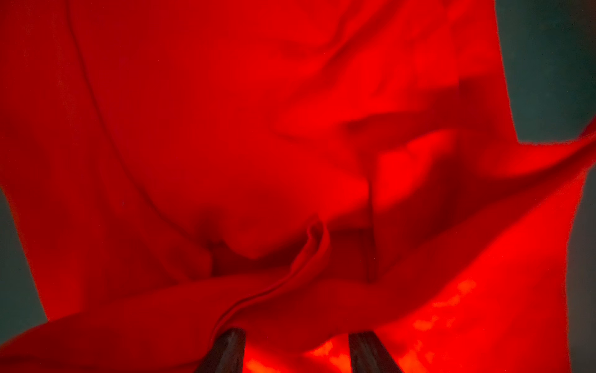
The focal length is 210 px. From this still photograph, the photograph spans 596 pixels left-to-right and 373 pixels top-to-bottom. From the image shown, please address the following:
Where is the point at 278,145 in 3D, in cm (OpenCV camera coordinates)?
(-0.9, -2.3, 10.6)

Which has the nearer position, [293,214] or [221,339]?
[221,339]

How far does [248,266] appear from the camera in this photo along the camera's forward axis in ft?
0.361

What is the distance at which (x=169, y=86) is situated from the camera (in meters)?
0.106

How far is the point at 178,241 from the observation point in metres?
0.107

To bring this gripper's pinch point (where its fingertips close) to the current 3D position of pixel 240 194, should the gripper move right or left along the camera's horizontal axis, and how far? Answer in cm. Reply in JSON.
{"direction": "left", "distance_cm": 2.7}

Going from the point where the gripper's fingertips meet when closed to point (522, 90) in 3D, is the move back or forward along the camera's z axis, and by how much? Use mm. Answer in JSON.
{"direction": "forward", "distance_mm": 30}

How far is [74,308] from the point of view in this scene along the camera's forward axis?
0.331 feet

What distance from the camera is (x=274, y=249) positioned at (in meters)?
0.109

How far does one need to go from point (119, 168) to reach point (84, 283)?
55mm

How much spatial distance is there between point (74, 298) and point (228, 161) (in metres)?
0.096

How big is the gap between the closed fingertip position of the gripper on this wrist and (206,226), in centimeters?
5.8

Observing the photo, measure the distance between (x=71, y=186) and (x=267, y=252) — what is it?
10.0 cm

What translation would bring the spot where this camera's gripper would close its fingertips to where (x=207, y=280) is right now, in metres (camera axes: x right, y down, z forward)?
(-0.041, -0.012, 0.004)

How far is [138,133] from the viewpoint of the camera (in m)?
0.103

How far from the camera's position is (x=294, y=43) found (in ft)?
0.354

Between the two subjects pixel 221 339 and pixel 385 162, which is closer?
pixel 221 339

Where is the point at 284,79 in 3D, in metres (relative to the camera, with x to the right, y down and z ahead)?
(-0.006, -0.055, 0.107)

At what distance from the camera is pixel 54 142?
0.100m

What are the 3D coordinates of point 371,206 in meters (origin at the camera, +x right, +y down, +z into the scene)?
(0.039, 0.007, 0.107)

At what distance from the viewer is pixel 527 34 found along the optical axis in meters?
0.124

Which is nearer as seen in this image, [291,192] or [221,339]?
[221,339]

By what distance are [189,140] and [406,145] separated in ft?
0.355

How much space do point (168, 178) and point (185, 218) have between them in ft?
0.067

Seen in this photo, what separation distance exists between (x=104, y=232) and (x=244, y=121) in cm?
8.7
